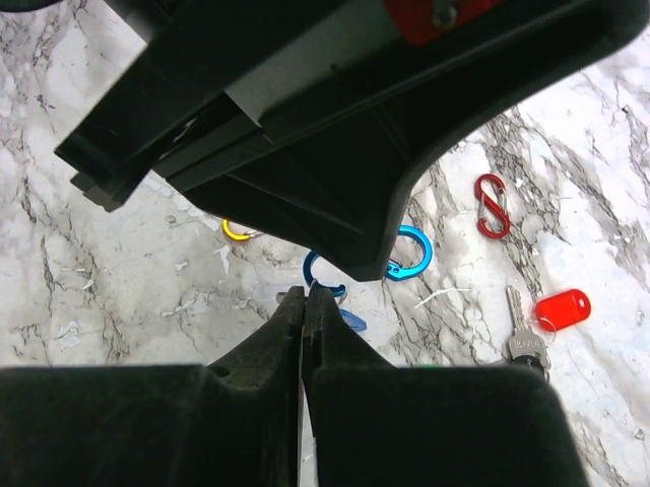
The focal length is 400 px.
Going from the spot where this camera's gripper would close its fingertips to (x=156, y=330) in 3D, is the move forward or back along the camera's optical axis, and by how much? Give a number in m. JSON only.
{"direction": "forward", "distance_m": 0.074}

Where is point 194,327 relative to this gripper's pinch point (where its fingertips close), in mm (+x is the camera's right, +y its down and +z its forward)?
(-69, 28, 78)

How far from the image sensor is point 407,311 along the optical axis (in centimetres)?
25.3

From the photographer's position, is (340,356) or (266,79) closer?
(266,79)

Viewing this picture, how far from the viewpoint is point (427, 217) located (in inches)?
10.96

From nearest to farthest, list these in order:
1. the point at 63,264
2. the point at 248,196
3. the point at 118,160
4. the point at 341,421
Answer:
the point at 341,421 → the point at 118,160 → the point at 248,196 → the point at 63,264

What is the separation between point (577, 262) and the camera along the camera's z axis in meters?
0.289

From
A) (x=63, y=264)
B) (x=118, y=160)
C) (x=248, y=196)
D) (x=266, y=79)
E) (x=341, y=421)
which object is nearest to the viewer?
(x=341, y=421)

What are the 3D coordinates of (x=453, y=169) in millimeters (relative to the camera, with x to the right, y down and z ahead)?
(94, -56, 296)

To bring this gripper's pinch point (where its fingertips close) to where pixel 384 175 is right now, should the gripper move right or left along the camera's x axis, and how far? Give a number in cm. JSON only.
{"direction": "right", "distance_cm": 2.0}

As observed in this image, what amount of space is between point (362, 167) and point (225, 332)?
16.5 centimetres

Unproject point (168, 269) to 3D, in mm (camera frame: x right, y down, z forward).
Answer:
(-94, 14, 235)

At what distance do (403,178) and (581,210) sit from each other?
28.7cm

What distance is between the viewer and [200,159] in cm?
8.9

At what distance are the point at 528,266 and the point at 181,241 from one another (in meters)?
0.234

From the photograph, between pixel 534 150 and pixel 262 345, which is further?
pixel 534 150

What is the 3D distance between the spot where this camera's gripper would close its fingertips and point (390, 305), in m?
0.115

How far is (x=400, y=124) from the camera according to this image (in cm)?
7.2

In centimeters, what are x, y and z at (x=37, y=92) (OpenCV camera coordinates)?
(-18.9, -9.9, 25.7)

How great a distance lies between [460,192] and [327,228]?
0.626 feet

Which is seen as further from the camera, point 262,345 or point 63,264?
point 63,264

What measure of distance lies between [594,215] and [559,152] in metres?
0.057

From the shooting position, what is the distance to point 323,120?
2.22 inches

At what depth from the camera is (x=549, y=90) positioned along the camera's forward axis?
34.2cm

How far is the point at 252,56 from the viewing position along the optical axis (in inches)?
1.90

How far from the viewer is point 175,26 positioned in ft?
0.158

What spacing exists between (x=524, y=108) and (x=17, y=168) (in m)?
0.369
